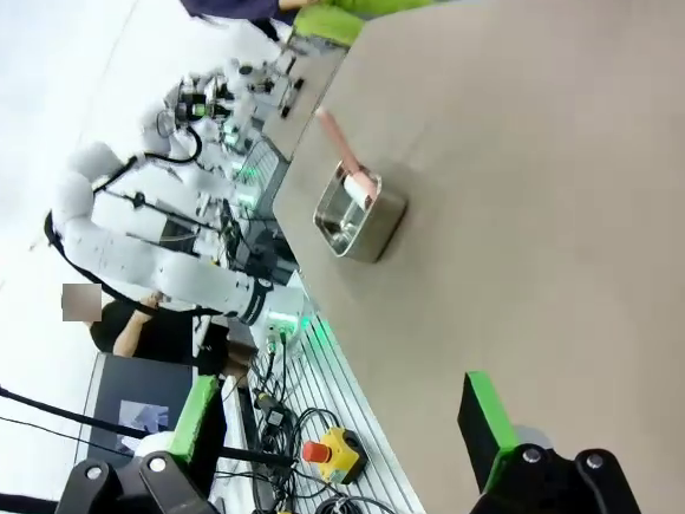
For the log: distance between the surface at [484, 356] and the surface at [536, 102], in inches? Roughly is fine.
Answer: The distance is about 11 inches.
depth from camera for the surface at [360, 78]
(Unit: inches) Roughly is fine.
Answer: 37 inches or so.
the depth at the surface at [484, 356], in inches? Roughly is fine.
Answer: About 15 inches.
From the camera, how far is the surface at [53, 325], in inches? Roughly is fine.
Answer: It's 139 inches away.
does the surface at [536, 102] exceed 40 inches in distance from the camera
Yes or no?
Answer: No.
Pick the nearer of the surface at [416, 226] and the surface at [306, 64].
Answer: The nearer one is the surface at [416, 226].
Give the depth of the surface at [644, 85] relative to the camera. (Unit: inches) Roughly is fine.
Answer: That's 12 inches.
